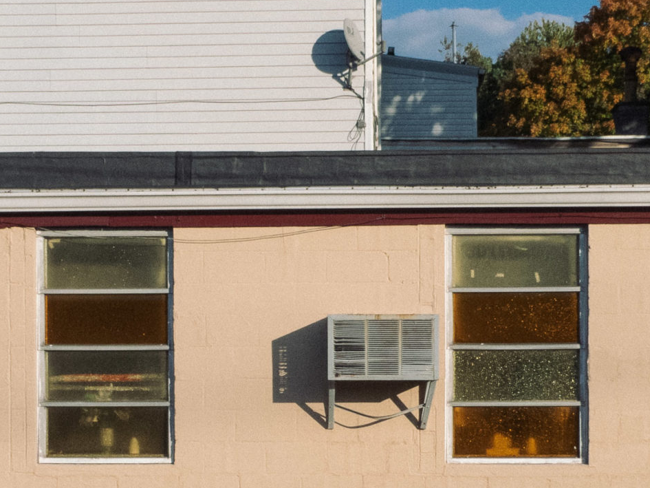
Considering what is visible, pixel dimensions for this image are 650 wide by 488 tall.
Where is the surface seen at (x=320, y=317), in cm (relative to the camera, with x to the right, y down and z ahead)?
(-2, 54, 898)

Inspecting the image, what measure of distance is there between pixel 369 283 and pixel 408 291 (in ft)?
0.94

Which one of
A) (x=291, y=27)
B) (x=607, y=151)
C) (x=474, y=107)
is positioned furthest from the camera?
(x=474, y=107)

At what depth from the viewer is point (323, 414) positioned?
29.4 ft

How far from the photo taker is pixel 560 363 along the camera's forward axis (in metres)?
8.88

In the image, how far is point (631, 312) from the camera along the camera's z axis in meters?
8.72

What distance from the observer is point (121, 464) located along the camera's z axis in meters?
9.17

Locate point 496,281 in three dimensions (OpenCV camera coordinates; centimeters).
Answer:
(127, 28, 893)

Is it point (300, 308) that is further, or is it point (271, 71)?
point (271, 71)

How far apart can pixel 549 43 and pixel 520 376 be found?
182ft

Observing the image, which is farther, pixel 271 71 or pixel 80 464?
pixel 271 71

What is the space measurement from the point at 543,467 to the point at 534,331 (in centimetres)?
98

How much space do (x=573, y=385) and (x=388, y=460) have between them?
1.46m

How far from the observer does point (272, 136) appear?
16.1m

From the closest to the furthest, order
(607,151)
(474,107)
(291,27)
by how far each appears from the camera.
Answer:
(607,151), (291,27), (474,107)

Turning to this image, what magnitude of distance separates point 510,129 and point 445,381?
45557 millimetres

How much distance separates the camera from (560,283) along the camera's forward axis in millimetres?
8869

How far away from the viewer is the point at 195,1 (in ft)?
53.4

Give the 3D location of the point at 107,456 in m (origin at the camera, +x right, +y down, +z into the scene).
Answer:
(-1.59, 1.57, 9.27)

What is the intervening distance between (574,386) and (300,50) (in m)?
8.33

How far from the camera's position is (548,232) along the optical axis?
886cm

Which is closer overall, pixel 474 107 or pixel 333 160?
pixel 333 160

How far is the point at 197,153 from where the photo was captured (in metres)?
8.79
